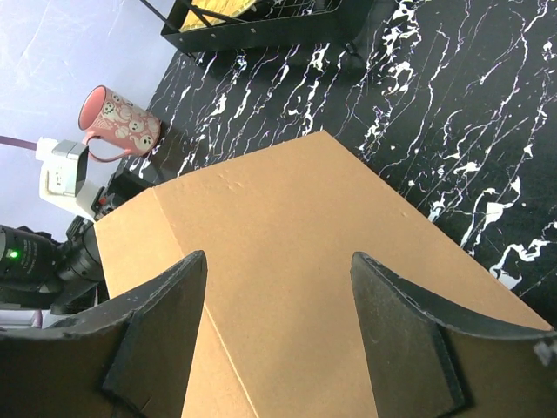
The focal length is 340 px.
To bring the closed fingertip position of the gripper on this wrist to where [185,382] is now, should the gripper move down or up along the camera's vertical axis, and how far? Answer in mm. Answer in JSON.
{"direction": "down", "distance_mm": 38}

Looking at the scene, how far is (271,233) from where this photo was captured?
0.26 m

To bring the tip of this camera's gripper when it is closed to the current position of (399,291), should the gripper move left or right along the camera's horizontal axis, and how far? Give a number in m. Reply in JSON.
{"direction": "right", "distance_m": 0.034}

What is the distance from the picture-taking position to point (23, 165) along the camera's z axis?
636 mm

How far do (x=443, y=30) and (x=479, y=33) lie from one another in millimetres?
39

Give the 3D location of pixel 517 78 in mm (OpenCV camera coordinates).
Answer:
(224, -128, 321)

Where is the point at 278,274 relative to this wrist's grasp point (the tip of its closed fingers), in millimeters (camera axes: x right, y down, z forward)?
(-1, 23, 83)

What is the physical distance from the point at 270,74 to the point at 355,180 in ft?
0.97

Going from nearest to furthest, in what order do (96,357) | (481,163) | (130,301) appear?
(96,357), (130,301), (481,163)

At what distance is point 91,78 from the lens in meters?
0.66

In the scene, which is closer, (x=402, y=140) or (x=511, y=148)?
(x=511, y=148)

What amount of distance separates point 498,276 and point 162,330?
0.29m

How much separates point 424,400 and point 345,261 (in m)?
0.17

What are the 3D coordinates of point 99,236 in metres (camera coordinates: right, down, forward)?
(-0.149, 0.019, 0.276)

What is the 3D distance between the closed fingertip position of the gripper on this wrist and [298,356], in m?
0.08

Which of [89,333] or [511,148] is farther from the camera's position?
[511,148]

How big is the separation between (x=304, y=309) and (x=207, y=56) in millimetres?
584

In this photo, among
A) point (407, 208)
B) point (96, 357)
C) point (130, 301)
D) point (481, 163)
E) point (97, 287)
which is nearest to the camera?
point (96, 357)

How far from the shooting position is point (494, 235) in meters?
0.29

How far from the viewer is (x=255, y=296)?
0.22 m

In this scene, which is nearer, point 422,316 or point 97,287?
point 422,316

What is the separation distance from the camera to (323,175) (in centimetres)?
31.4

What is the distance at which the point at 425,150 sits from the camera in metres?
0.35

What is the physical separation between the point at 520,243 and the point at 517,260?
0.049ft

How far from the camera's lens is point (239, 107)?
1.790 feet

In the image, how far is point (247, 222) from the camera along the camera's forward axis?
26.5 centimetres

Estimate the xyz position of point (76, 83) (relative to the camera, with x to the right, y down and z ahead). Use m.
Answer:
(-0.395, -0.249, 0.647)
